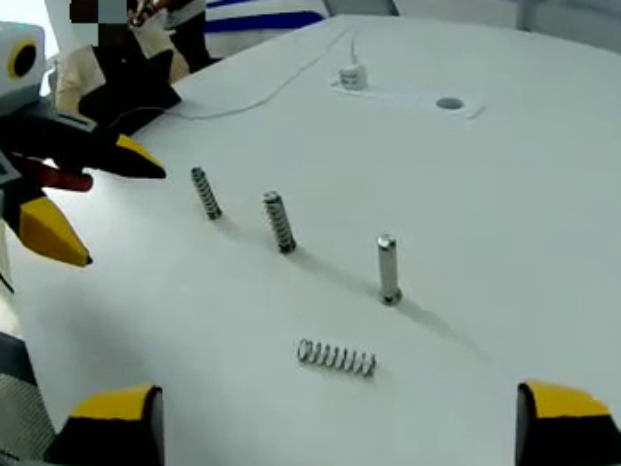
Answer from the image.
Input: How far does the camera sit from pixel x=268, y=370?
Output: approximately 0.241 metres
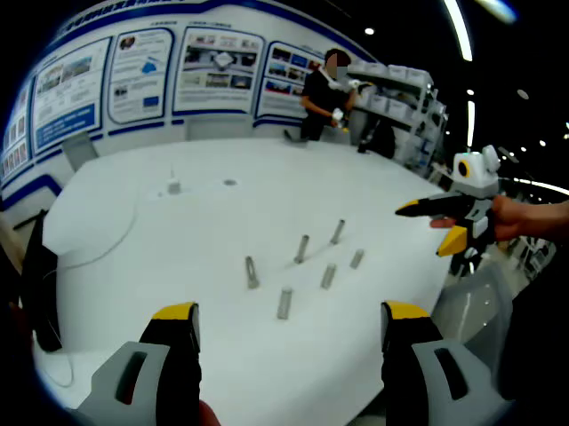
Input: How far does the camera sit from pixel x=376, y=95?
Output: approximately 2.057 metres
